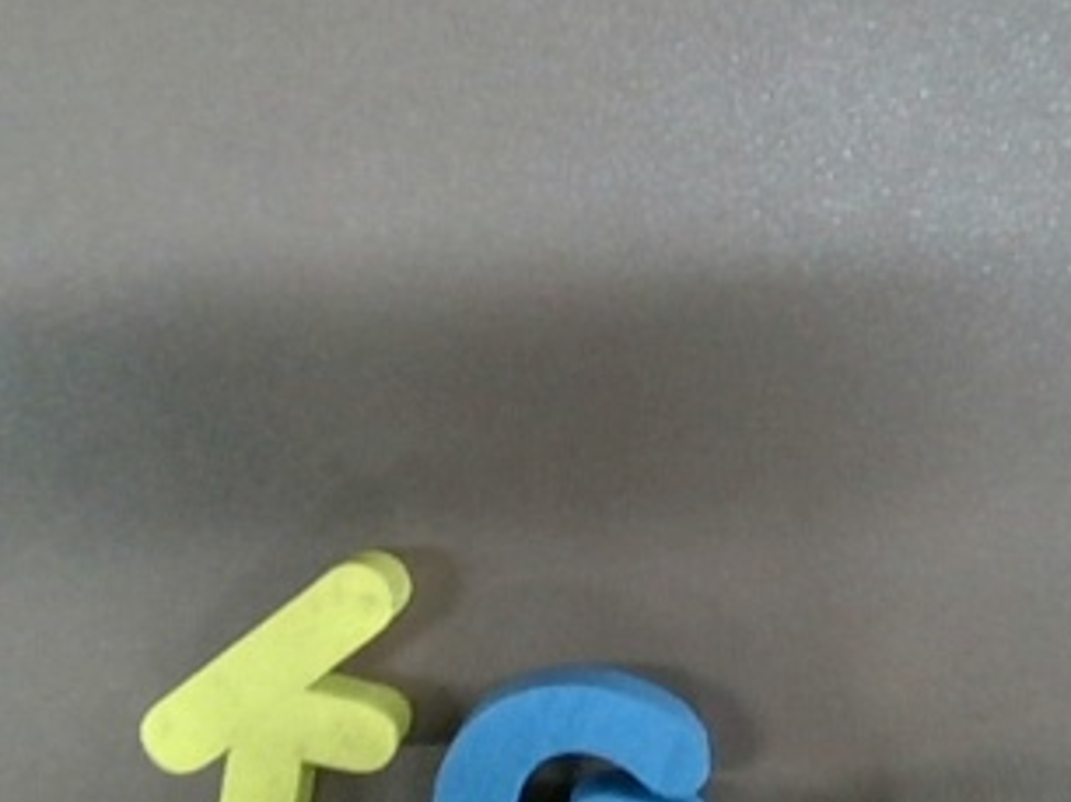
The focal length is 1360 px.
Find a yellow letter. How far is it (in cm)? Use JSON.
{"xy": [285, 705], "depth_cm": 14.7}
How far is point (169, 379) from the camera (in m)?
0.15
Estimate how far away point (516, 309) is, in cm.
15.0
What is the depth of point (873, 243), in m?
0.15
